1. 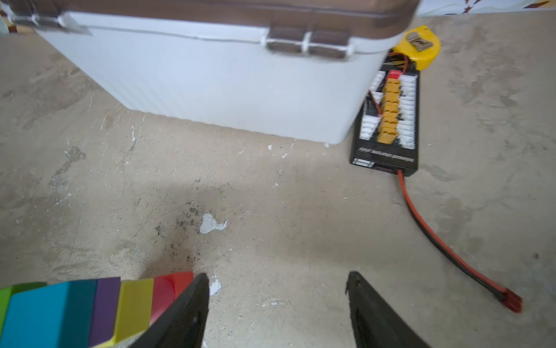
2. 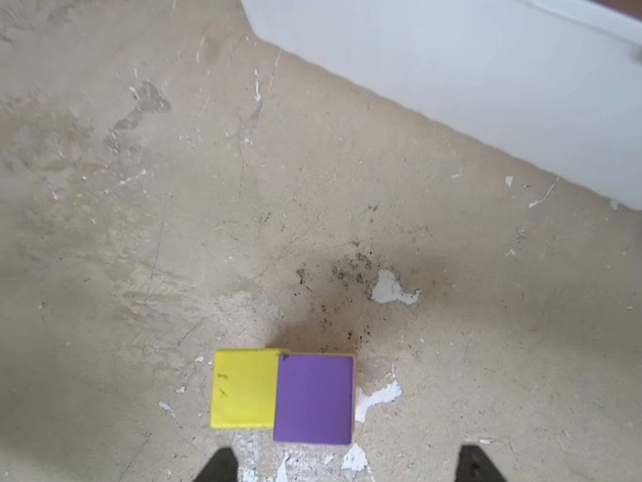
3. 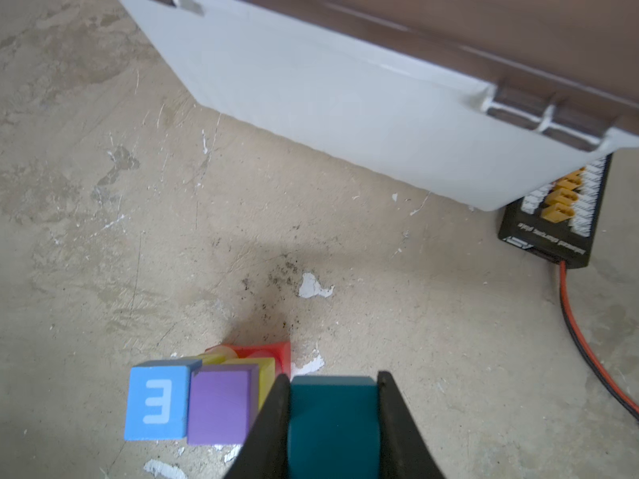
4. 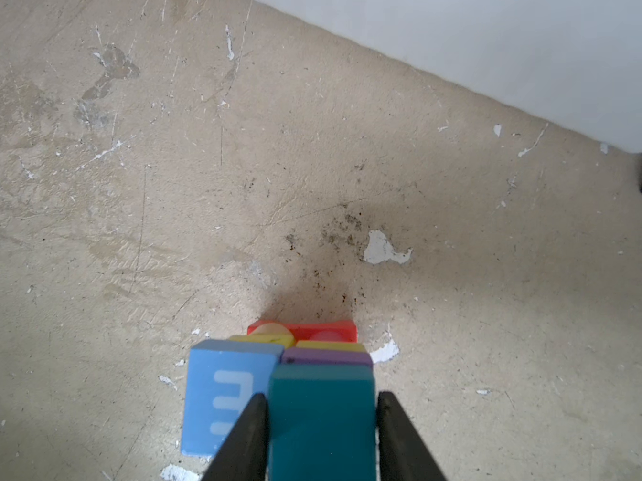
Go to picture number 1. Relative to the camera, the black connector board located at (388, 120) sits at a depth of 221 mm.
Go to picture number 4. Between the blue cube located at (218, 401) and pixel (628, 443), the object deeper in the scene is pixel (628, 443).
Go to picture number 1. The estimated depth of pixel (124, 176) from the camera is 250 mm.
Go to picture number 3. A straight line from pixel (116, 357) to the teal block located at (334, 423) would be 242 mm long.
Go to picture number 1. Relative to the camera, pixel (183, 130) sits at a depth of 269 mm.
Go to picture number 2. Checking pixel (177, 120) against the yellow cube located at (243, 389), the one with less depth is the yellow cube located at (243, 389).
